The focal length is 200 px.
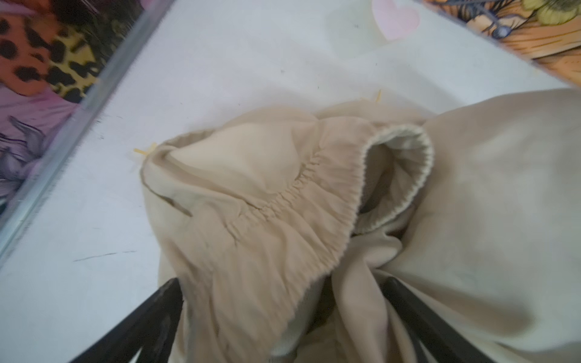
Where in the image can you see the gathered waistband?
(313, 176)

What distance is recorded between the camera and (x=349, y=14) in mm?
201

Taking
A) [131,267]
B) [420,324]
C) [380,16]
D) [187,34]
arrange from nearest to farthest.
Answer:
[420,324], [131,267], [187,34], [380,16]

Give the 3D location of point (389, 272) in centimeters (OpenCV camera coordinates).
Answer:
(4.8, 4.1, 9.2)

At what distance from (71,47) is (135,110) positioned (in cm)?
8.6

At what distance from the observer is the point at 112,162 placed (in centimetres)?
15.6

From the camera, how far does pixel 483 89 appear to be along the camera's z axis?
0.670 ft

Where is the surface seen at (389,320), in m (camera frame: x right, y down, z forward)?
(0.042, 0.053, 0.080)

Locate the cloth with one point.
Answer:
(251, 201)

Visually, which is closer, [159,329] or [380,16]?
[159,329]

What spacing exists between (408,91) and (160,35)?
229 millimetres

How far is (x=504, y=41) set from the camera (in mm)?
237

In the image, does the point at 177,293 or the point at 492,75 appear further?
the point at 492,75

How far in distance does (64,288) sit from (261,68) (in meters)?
0.212

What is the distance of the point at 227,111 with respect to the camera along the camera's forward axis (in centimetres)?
17.2

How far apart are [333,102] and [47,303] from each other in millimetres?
255

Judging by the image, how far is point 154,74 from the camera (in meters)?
0.170

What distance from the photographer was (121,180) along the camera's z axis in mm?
155

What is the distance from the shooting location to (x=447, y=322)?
69mm
